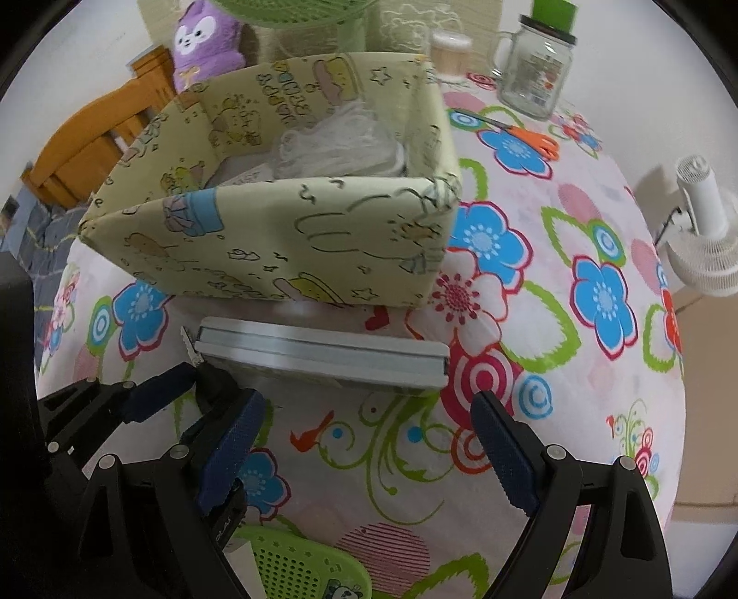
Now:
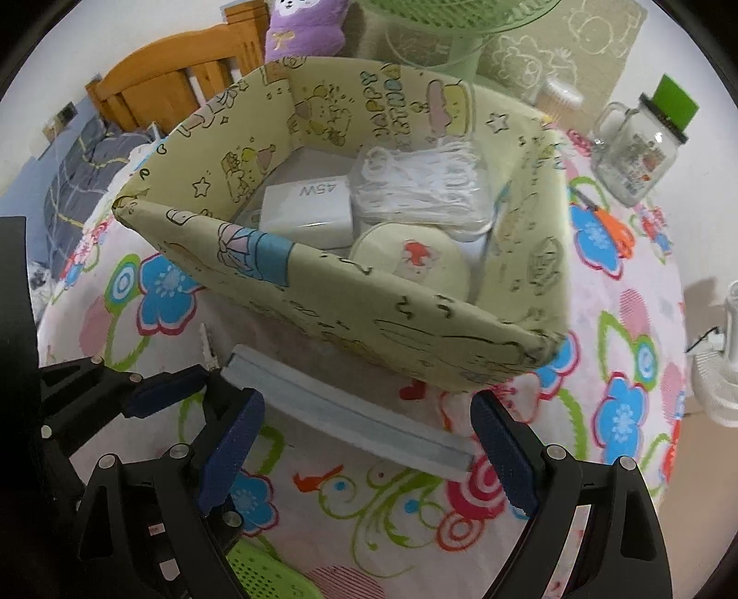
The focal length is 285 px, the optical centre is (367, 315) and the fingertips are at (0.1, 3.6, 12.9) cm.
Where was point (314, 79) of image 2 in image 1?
[221, 95]
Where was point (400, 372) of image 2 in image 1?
[356, 303]
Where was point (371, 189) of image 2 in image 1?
[289, 165]
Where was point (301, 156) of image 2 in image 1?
[228, 165]
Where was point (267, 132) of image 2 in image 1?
[194, 151]
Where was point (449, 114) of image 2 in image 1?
[337, 84]
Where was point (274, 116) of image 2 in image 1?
[196, 136]
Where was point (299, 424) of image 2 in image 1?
[279, 381]
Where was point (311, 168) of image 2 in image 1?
[238, 171]
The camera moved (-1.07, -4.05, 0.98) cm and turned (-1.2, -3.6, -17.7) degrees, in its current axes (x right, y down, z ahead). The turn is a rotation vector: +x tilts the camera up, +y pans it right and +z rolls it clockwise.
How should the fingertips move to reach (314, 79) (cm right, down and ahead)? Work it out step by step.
In image 1: (221, 95)
Lens distortion: too large to triangulate
Depth ≈ 14.4 cm
Right of the camera ≈ -3.7 cm
Down from the camera ≈ -16.3 cm
Offset = (right, down, depth) - fingertips = (-3.7, -16.3, 14.4) - (0.1, 3.6, 12.9) = (-3.8, -19.9, 1.5) cm
Is that point where the fingertips would close? no
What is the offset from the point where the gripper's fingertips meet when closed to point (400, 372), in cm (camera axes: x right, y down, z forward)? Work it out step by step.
In image 1: (356, 303)
Lens distortion: small
With the camera's turn undone = (356, 303) rotated by (1.2, 3.6, 17.7) degrees = (379, 297)
Parallax in y = 297 - 372 = -75 px
Pixels from centre = 297 - 315 = -18 px
Depth = (focal length × move down - pixels from centre × move ahead) / parallax = (285 × (-4.05) - (-18) × 0.98) / (-75) = (-1154.25 - (-17.64)) / (-75) = -1136.61 / (-75) = 15.2 cm
Right of the camera = (x - centre x) × depth / focal length = (400 - 367) × 15.2 / 285 = 1.8 cm
Down from the camera = (y - centre y) × depth / focal length = (372 - 315) × 15.2 / 285 = 3.0 cm
Offset = (right, down, depth) - fingertips = (1.8, 3.0, 15.2) - (0.1, 3.6, 12.9) = (1.7, -0.6, 2.3) cm
Is that point where the fingertips would close? no
